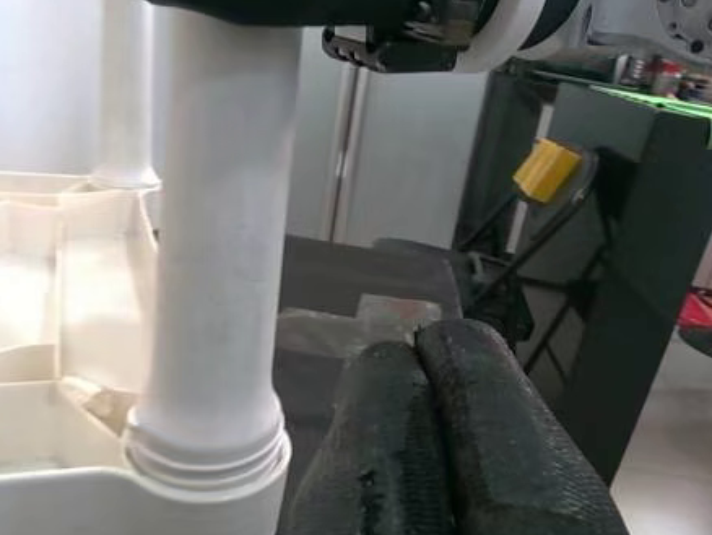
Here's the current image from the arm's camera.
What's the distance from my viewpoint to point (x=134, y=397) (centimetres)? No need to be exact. Estimated at 27 centimetres.
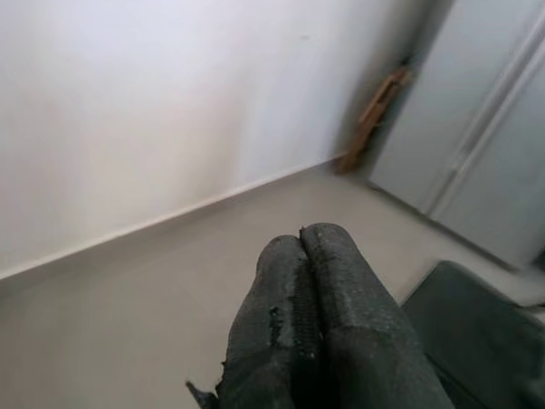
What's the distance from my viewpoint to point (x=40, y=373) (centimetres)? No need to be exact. Estimated at 82 centimetres.
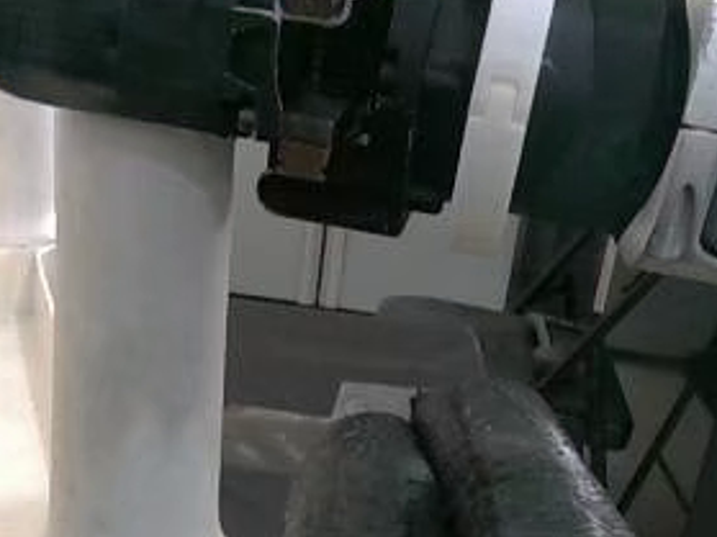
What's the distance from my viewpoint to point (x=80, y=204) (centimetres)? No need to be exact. Estimated at 24 centimetres.
